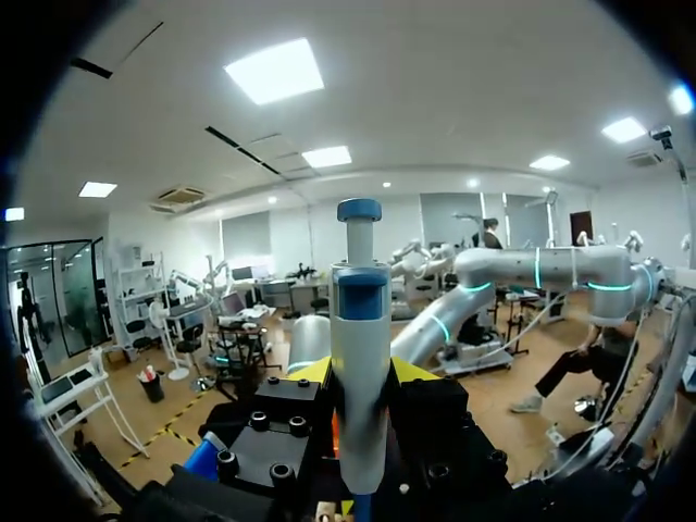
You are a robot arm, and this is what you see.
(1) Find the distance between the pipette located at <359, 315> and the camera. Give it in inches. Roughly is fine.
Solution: Along the camera's viewing axis, the pipette located at <359, 315> is 3 in out.
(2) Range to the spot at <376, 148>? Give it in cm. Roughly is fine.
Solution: Looking through the camera, the spot at <376, 148> is about 279 cm away.
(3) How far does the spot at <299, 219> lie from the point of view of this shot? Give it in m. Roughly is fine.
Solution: The depth of the spot at <299, 219> is 5.31 m.
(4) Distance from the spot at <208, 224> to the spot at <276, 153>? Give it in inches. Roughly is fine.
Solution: Straight-line distance, the spot at <276, 153> to the spot at <208, 224>: 163 in.
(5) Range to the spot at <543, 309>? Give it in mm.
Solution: The camera is separated from the spot at <543, 309> by 3239 mm.
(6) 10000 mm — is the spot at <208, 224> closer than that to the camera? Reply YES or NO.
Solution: YES
